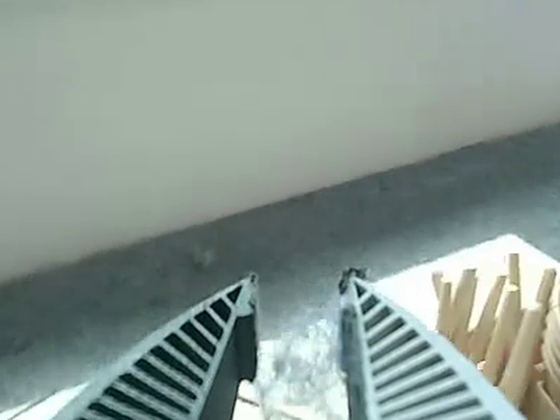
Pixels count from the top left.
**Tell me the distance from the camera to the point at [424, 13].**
About 52 cm.

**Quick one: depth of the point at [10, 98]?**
I'd estimate 42 cm.

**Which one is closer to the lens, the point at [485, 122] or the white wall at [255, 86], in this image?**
The white wall at [255, 86] is closer.

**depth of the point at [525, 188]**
The depth is 60 cm.

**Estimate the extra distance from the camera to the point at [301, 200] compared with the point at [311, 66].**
8 cm, approximately.

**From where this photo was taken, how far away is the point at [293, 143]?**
Looks like 55 cm.

